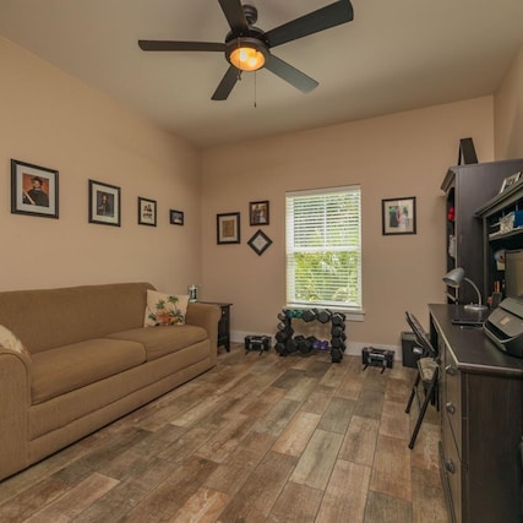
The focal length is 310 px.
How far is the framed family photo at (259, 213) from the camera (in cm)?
432.0
